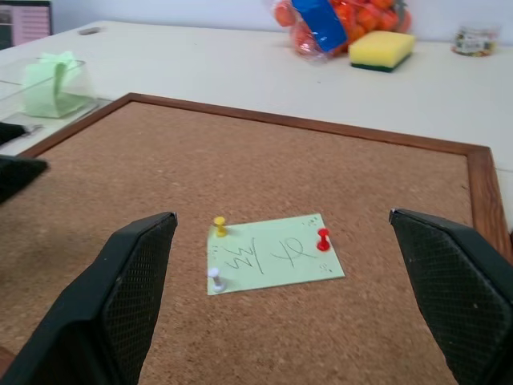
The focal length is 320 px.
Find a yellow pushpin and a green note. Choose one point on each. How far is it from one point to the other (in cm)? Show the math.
Yellow pushpin: at (220, 220), depth ≈ 19.5 cm
Green note: at (269, 253), depth ≈ 18.6 cm
Offset in the image plane ≈ 3.5 cm
Depth offset = 19.5 - 18.6 = 0.9 cm
Straight-line distance = √(offset in the image plane² + depth offset²) = √(3.5² + 0.9²) = 3.6 cm
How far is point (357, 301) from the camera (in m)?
0.159
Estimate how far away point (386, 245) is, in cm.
18.6
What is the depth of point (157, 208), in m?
0.224
